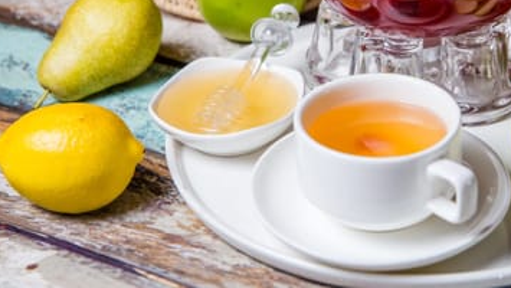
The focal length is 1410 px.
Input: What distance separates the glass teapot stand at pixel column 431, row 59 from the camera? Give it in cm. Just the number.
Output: 92.4
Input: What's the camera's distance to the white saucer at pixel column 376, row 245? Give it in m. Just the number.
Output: 0.775
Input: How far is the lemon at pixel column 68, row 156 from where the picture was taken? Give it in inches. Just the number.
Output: 32.1
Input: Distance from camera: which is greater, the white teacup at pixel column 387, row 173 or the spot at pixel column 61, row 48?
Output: spot at pixel column 61, row 48
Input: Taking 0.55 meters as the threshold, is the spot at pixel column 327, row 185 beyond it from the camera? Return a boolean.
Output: true
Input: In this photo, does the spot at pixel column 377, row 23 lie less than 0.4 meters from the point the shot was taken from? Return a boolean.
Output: false
